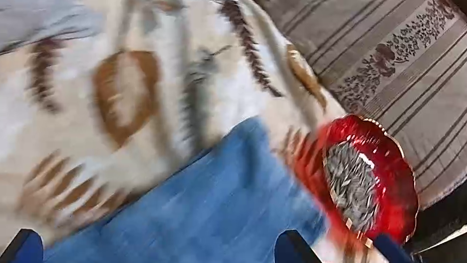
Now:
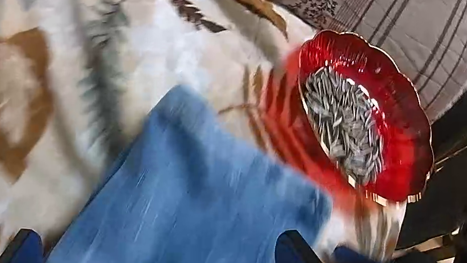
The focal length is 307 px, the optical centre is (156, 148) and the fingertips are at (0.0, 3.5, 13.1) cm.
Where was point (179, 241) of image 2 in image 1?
[228, 214]
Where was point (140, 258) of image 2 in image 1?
[201, 217]
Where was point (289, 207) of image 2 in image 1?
[299, 218]
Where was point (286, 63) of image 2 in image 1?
[319, 131]
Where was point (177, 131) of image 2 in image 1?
[246, 143]
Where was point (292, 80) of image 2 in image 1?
[320, 144]
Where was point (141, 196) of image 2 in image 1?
[214, 177]
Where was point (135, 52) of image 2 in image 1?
[218, 94]
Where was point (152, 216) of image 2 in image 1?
[217, 191]
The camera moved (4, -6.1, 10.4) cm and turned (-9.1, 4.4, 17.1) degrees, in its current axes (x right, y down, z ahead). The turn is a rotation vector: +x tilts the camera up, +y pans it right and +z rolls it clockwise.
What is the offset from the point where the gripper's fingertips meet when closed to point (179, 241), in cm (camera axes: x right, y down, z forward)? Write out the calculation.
In image 1: (228, 214)
Lens distortion: small
With the camera's turn undone = (228, 214) rotated by (9.1, -4.4, -17.1) degrees = (211, 145)
Disparity in y = 145 − 241 = -96 px
Pixels from centre = 145 − 148 = -3 px
Depth = (focal length × move down − pixels from centre × move ahead) / disparity = (307 × (-6.1) − (-3) × 10.4) / (-96) = (-1872.7 − (-31.2)) / (-96) = -1841.5 / (-96) = 19.2 cm
Right of the camera ≈ 1.5 cm
Down from the camera ≈ 6.0 cm
Offset = (right, down, depth) − fingertips = (1.5, 6.0, 19.2) − (0.0, 3.5, 13.1) = (1.5, 2.5, 6.1) cm
Between the fingers? no
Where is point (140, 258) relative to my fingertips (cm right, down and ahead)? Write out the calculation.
In image 1: (201, 217)
Lens distortion: small
With the camera's turn undone = (201, 217) rotated by (9.1, -4.4, -17.1) degrees = (187, 155)
Disparity in y = 155 − 258 = -103 px
Pixels from centre = 155 − 148 = 7 px
Depth = (focal length × move down − pixels from centre × move ahead) / disparity = (307 × (-6.1) − 7 × 10.4) / (-103) = (-1872.7 − 72.8) / (-103) = -1945.5 / (-103) = 18.9 cm
Right of the camera ≈ -1.0 cm
Down from the camera ≈ 7.0 cm
Offset = (right, down, depth) − fingertips = (-1.0, 7.0, 18.9) − (0.0, 3.5, 13.1) = (-1.0, 3.5, 5.8) cm
Between the fingers? no
